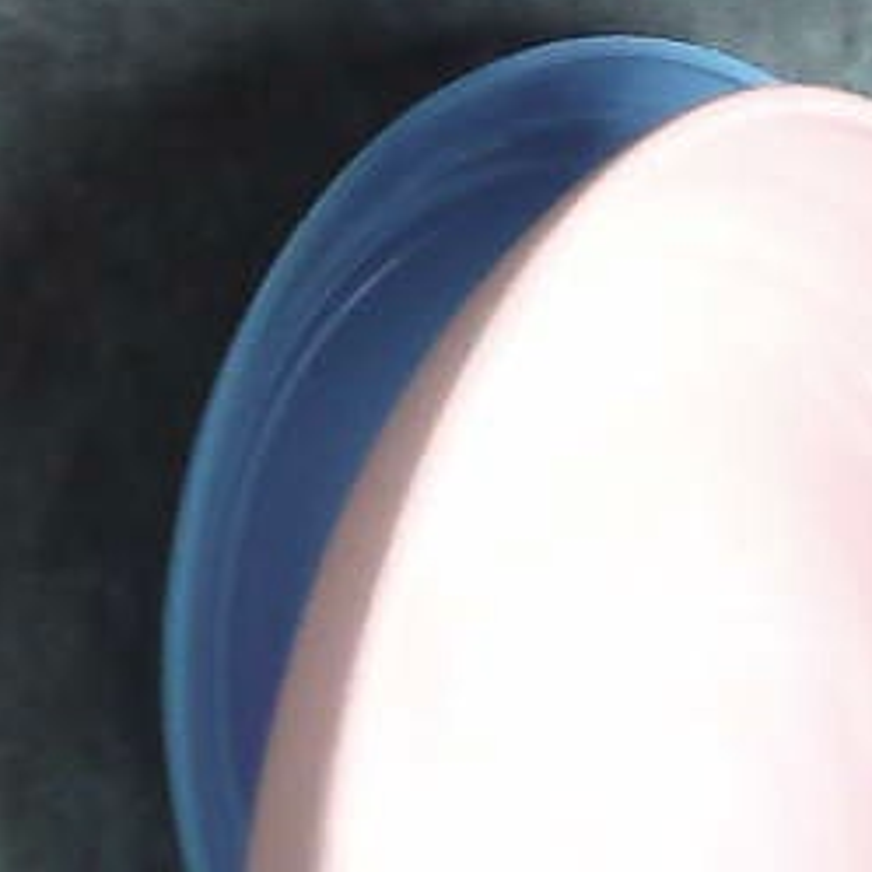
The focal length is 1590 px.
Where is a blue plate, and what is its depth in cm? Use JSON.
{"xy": [355, 341], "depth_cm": 23.4}
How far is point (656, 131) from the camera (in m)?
0.161
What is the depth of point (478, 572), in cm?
16.4
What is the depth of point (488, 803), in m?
0.165
